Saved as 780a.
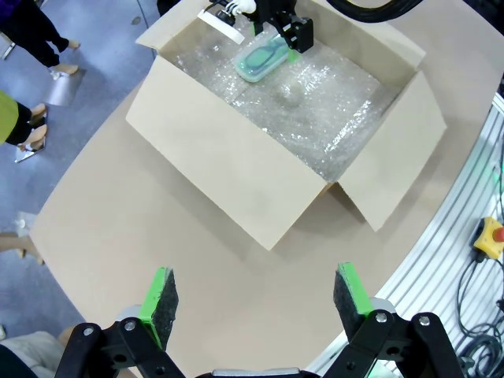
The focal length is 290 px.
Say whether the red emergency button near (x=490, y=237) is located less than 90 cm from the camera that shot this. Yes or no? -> yes
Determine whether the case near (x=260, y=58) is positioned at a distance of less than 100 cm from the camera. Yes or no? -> yes
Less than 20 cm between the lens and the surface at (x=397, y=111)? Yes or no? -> no
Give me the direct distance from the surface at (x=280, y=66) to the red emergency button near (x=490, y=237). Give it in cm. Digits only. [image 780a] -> 61.3
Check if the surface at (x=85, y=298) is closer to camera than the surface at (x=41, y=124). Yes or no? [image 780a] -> yes
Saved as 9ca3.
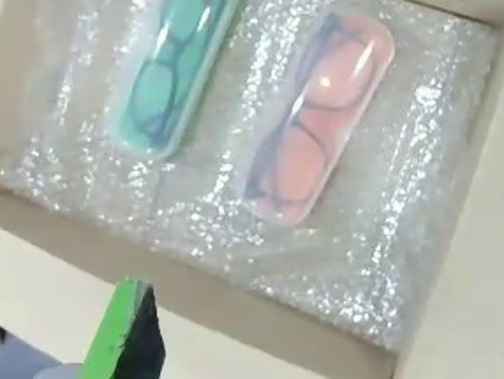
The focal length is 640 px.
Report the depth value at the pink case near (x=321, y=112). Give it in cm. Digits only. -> 46.9
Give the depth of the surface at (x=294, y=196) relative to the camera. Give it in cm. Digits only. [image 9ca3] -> 48.3
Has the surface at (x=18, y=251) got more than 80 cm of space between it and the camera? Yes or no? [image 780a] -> yes
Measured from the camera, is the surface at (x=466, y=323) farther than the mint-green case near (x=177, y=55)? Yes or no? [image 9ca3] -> no
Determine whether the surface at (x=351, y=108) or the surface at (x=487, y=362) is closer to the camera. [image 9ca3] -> surface at (x=487, y=362)
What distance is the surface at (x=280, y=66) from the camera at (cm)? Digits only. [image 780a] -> 50.0
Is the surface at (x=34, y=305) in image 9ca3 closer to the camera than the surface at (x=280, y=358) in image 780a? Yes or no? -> no
